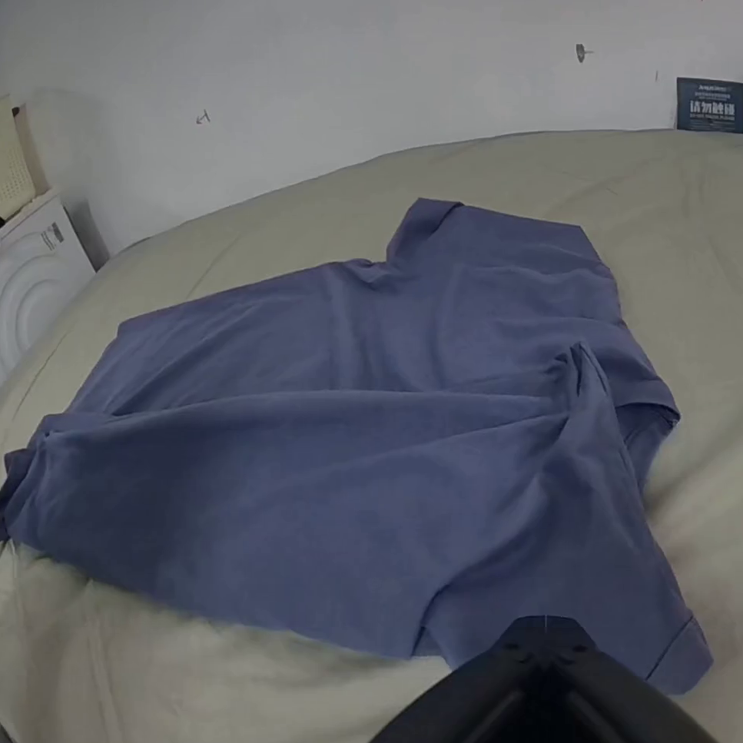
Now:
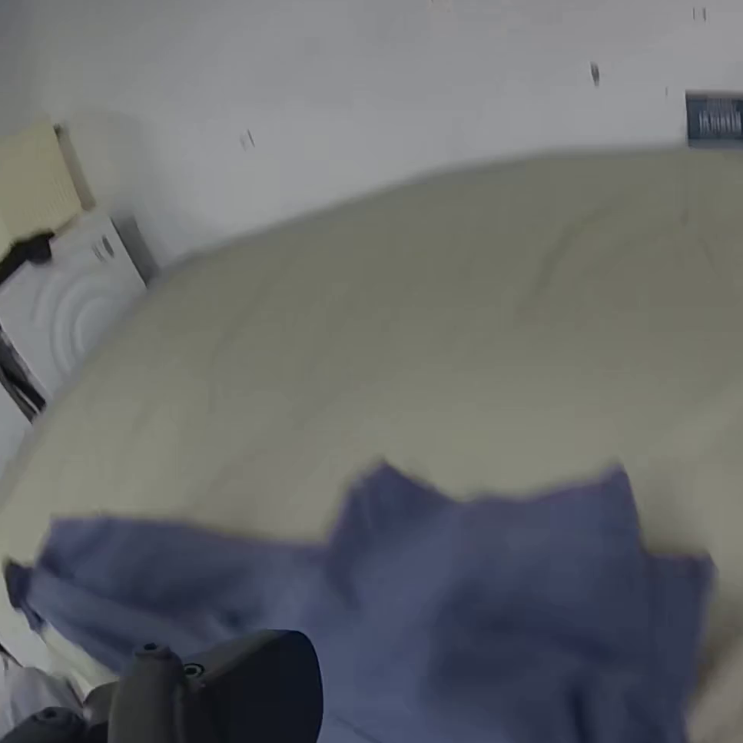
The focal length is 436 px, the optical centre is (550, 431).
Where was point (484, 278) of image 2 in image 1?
hidden
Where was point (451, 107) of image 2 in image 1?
[422, 83]
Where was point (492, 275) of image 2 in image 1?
hidden
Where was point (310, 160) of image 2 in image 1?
[268, 138]
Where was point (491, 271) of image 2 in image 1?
hidden
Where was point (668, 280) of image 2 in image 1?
[665, 275]
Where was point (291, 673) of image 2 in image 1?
on the gripper
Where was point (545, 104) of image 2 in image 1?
[525, 83]
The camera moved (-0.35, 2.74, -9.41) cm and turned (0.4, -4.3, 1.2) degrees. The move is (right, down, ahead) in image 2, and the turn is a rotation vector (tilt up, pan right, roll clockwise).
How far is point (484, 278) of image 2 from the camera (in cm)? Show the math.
Match in image 1: hidden, so can't triangulate
Depth by eye: about 52.8 cm
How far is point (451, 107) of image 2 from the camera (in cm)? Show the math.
Match in image 1: (422, 83)
Lens distortion: too large to triangulate
Depth by eye: about 88.2 cm
